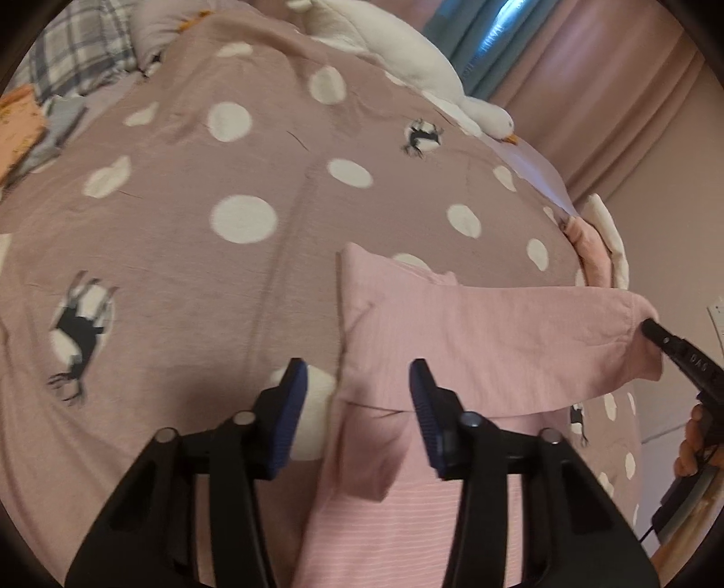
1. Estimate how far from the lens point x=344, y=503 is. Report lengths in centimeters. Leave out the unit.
15.2
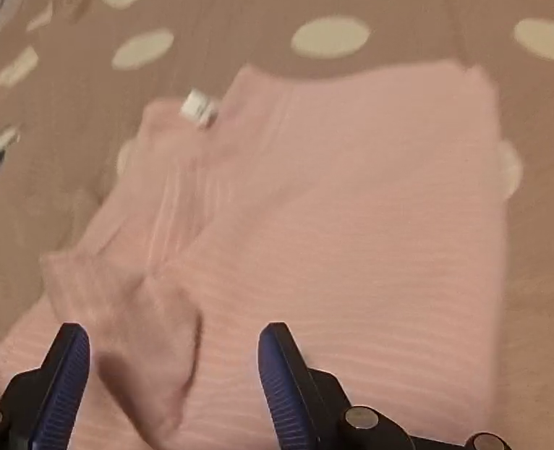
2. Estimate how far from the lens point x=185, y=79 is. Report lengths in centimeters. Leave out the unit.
36.1
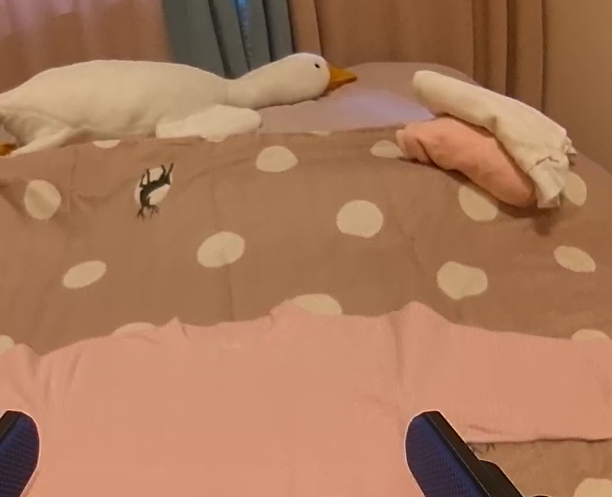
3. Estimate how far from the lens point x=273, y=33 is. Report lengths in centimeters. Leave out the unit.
127.3
